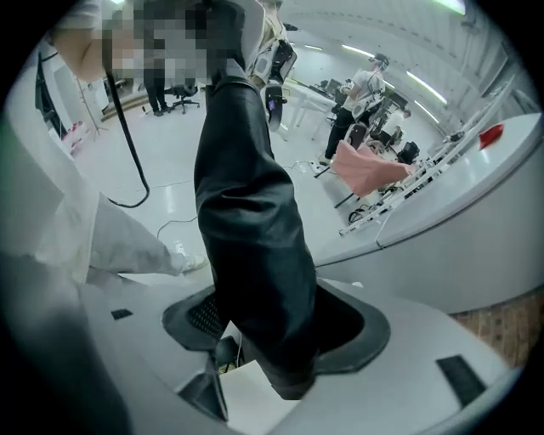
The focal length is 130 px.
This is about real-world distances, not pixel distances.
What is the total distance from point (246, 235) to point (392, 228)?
0.72 meters

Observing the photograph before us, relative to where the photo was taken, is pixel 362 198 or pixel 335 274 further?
pixel 362 198

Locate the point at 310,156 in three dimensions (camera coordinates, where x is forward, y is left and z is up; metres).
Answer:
(1.881, -0.578, 0.933)

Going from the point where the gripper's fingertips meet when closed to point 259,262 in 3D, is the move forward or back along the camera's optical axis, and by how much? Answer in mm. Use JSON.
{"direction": "back", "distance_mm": 45}

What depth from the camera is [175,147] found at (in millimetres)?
1297

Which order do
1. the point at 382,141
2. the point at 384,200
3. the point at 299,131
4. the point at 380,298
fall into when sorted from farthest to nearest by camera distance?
the point at 382,141
the point at 299,131
the point at 384,200
the point at 380,298

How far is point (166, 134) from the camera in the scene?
1.36 m

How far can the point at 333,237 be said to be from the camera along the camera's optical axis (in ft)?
4.27

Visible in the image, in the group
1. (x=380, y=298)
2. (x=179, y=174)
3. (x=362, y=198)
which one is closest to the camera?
(x=380, y=298)

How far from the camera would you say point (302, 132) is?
2.25 meters

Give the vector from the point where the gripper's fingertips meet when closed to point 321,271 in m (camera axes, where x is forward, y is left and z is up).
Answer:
(0.888, -0.409, -0.418)

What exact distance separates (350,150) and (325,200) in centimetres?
63.7

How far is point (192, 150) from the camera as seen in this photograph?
1.34 meters

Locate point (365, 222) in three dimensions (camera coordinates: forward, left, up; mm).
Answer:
(1073, -868, -62)

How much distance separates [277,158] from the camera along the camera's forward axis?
163.3 centimetres

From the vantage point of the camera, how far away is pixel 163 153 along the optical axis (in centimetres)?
121.2

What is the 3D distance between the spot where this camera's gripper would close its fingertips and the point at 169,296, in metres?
1.09

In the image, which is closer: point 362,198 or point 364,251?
point 364,251

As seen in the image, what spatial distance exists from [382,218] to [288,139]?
6.064ft

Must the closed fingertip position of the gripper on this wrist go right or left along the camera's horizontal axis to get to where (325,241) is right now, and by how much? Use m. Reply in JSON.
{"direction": "right", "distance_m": 0.541}

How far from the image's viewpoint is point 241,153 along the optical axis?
2.60 inches

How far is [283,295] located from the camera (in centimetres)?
6.3

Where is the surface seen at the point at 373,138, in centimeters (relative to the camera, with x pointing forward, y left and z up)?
(307.0, -313.3, 242.3)

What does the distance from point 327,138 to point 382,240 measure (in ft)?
8.99

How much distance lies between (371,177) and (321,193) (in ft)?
2.04

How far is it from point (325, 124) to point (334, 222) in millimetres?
3067
